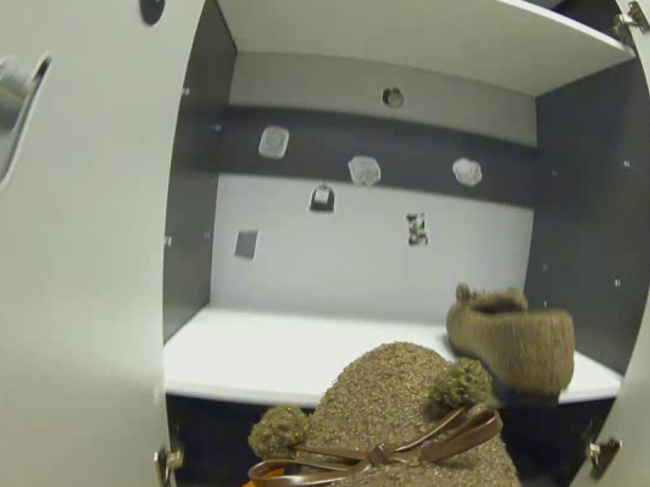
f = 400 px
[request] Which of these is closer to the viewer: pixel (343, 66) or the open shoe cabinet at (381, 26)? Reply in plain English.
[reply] The open shoe cabinet at (381, 26) is closer.
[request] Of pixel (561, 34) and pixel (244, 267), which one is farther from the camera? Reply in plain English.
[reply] Pixel (244, 267) is further.
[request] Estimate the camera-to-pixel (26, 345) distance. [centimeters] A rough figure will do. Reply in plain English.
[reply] 12 cm or so.
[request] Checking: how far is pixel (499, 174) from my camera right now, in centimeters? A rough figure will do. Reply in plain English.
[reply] Approximately 58 cm.
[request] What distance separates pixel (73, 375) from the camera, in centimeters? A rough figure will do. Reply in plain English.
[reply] About 16 cm.
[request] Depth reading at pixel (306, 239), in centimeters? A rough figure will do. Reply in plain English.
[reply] Roughly 57 cm from the viewpoint.
